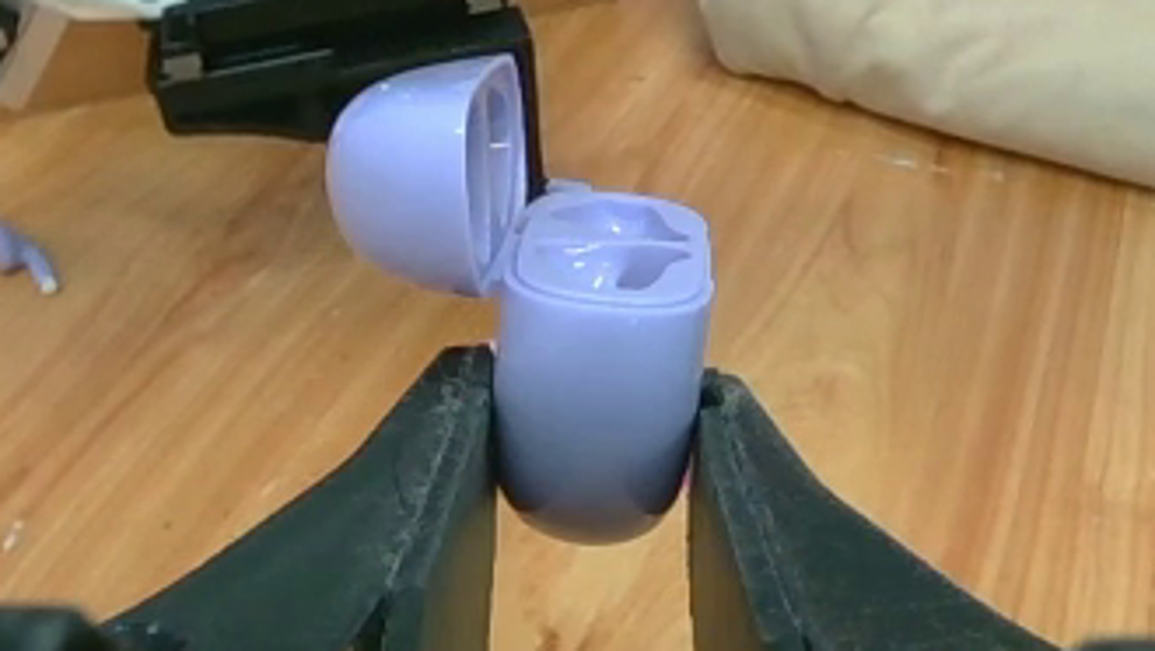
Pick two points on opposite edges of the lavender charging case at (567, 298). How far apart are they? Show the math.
Real span ~ 4.8 cm
Endpoints: (424, 70), (681, 478)
Apparent span = sqrt((681 - 424)**2 + (478 - 70)**2) = 482 px
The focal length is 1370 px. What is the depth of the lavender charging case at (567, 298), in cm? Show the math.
Depth = focal length * real span / apparent span = 1370 * 4.8 / 482 = 13.6 cm
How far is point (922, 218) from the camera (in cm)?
42.9
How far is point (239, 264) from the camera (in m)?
0.43
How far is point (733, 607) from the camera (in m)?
0.09
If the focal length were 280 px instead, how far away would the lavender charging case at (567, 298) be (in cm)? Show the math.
Depth = focal length * real span / apparent span = 280 * 4.8 / 482 = 2.8 cm
